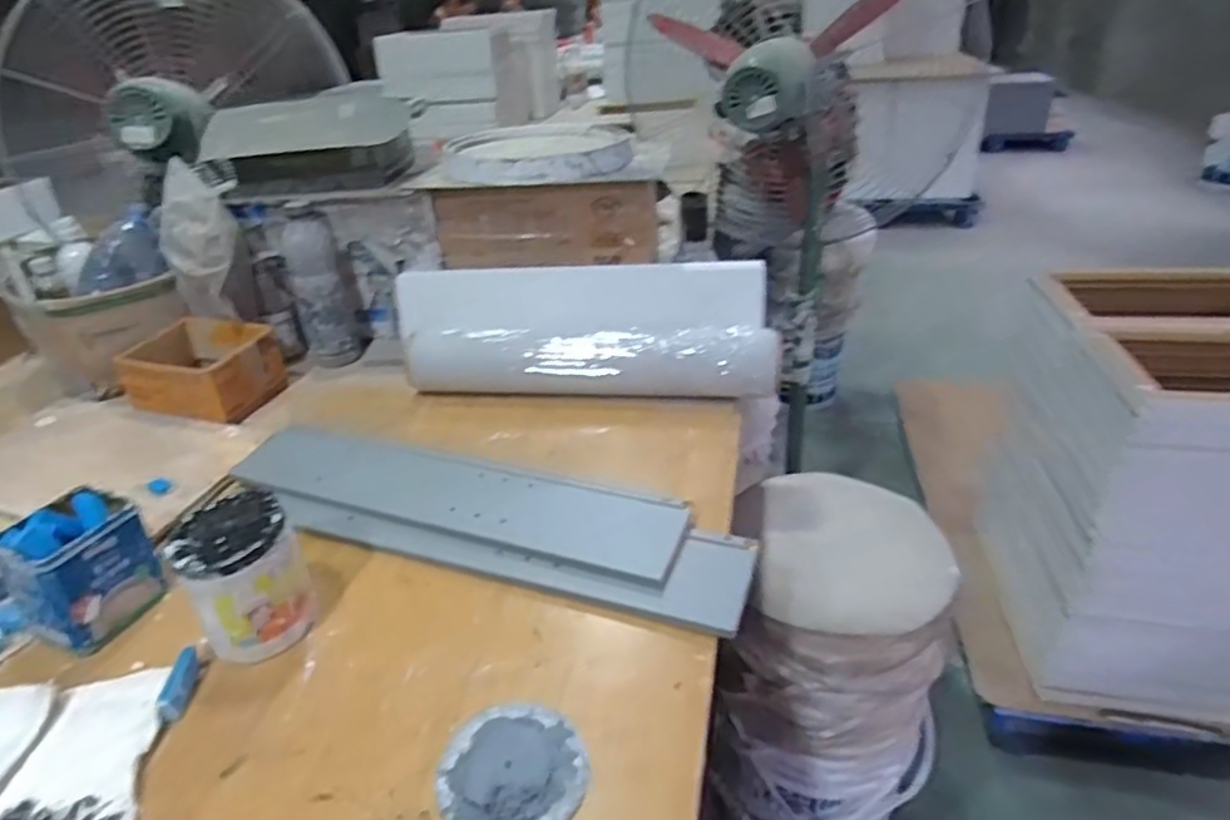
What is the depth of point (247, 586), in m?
0.646
